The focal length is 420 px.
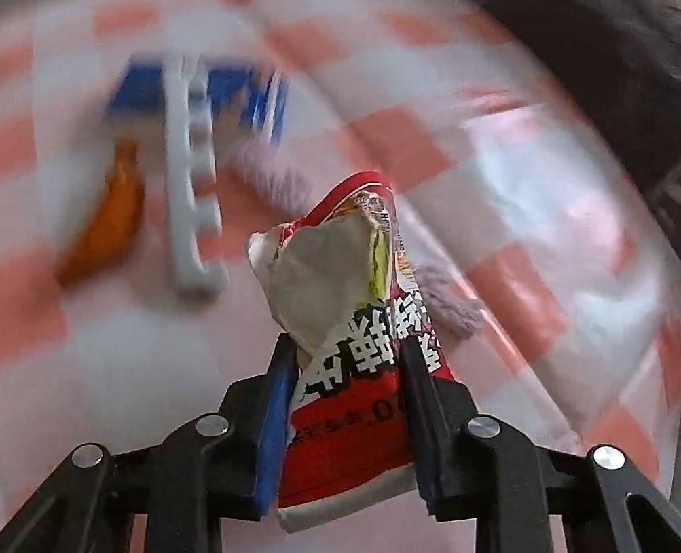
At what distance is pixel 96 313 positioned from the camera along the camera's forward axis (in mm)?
170

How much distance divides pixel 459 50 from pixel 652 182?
8.64 inches

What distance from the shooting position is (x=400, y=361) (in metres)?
0.109

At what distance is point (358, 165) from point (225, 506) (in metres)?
0.201

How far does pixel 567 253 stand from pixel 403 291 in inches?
6.73

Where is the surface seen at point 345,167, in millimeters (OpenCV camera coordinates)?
(3, -62, 233)

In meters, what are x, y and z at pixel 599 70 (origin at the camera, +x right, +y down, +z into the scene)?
(0.250, -0.194, 0.311)

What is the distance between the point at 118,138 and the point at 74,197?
0.047 meters

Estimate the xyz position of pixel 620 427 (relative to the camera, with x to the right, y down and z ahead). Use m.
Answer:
(0.159, 0.090, 0.189)

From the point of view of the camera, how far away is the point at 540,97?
31.7cm

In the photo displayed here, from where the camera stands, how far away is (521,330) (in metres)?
0.205

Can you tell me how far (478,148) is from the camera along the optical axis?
259 millimetres

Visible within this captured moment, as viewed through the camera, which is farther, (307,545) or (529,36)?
(529,36)

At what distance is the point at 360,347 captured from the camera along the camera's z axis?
108 millimetres

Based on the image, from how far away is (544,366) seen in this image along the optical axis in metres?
0.198

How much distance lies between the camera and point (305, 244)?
12.1 cm

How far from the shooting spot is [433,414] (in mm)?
88

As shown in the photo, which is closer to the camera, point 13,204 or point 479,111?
point 13,204

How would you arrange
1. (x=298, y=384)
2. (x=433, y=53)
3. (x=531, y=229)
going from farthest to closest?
1. (x=433, y=53)
2. (x=531, y=229)
3. (x=298, y=384)

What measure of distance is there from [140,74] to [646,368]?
37.9 centimetres

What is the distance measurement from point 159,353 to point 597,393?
0.226 metres

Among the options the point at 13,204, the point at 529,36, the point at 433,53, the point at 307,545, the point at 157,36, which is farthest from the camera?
the point at 529,36
